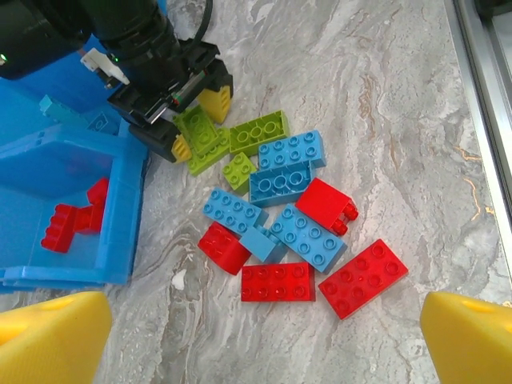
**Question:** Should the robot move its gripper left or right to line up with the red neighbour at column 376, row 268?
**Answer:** Right.

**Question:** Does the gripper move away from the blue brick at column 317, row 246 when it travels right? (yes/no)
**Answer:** No.

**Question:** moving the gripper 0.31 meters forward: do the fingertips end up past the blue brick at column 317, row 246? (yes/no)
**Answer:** Yes.

